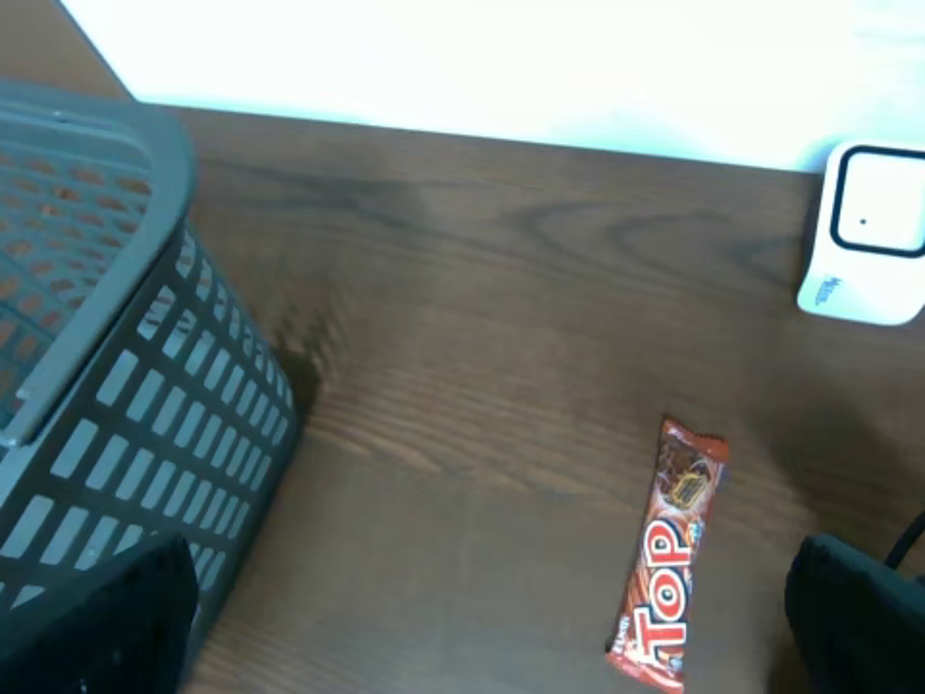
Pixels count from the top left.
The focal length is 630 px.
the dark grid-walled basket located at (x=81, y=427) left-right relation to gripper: left
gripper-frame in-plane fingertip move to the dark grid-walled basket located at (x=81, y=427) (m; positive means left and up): 0.180, -0.082
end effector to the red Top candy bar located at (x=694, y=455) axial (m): 0.310
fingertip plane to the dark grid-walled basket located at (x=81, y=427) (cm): 16.3
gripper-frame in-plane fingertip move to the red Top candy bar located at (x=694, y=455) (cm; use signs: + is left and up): -15.4, -20.3
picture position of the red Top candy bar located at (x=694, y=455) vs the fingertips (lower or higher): higher
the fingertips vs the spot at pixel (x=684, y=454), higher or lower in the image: lower
